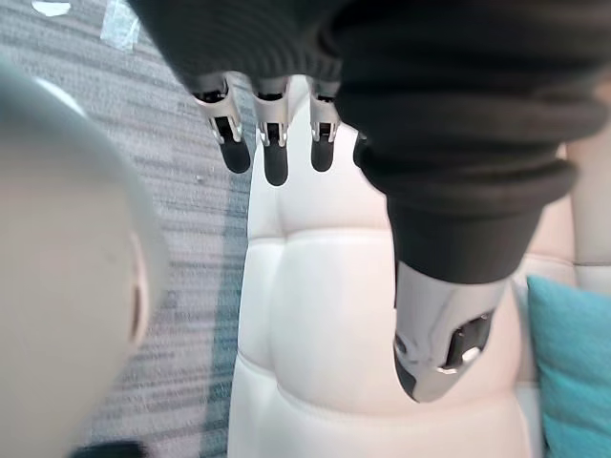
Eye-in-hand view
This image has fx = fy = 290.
- Say the depth of the surface at (230, 273). A rough figure will do.
- 61 centimeters
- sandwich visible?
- No
- Locate a blue cushion with one point.
- (573, 364)
